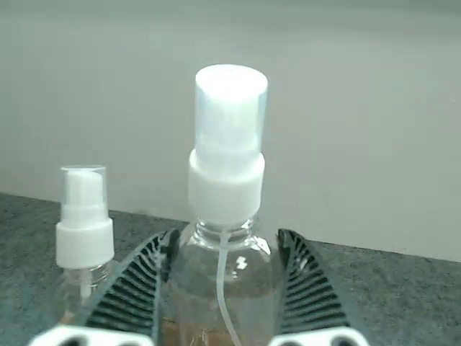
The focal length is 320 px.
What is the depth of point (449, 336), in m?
0.242
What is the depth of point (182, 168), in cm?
34.3
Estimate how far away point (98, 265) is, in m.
0.143
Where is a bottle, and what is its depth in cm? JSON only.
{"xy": [85, 228], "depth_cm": 13.9}
